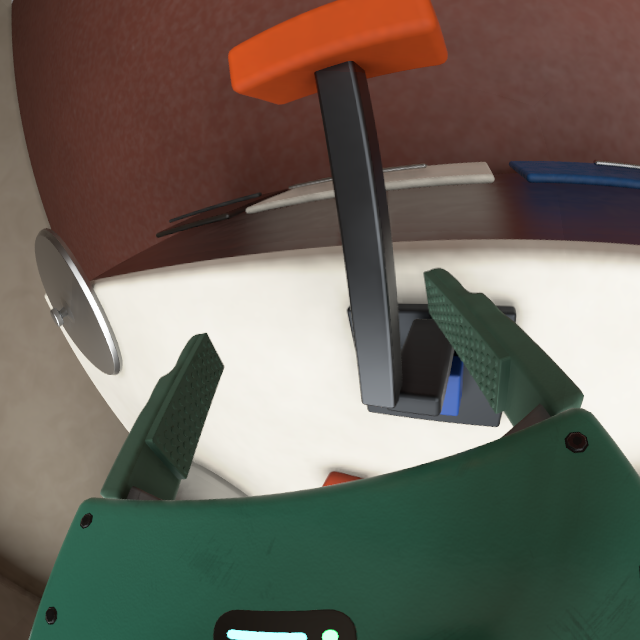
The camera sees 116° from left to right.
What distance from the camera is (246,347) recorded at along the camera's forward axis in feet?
1.080

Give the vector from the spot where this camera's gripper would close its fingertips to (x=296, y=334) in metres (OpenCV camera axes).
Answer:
(-0.020, 0.012, 0.138)

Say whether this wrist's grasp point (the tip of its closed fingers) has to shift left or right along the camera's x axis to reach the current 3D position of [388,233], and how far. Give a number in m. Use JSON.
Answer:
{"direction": "right", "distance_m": 0.030}

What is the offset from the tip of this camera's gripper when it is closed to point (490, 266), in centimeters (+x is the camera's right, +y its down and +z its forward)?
(10.8, -3.5, 3.0)

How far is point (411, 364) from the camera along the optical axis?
0.166 metres

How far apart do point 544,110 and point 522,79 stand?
11.1 centimetres

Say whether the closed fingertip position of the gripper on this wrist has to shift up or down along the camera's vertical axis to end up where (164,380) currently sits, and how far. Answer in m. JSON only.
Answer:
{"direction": "down", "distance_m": 0.023}

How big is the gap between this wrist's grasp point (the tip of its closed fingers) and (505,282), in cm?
12.5

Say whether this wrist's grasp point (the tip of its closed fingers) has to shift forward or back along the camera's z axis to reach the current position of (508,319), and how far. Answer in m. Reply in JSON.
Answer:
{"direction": "back", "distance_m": 0.059}

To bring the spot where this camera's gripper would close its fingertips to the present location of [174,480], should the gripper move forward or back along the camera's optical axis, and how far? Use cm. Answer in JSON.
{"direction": "back", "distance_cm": 5.3}

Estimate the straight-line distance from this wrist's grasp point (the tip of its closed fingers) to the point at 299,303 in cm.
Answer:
11.8

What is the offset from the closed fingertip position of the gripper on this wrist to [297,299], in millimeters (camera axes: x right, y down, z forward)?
(-17, -18, 115)

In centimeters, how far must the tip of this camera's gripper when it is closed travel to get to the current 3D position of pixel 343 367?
14.2

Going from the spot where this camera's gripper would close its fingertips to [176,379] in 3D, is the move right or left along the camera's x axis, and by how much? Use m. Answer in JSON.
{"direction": "left", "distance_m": 0.055}

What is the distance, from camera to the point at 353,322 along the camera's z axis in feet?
0.454

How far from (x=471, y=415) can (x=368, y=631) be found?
23.9 cm

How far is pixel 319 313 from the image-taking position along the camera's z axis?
25.9 cm

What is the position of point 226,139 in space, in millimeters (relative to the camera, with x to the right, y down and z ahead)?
(-389, -751, 1132)

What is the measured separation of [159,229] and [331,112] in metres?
1.824

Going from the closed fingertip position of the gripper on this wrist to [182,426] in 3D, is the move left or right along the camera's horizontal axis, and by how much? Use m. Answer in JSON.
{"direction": "left", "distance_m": 0.049}
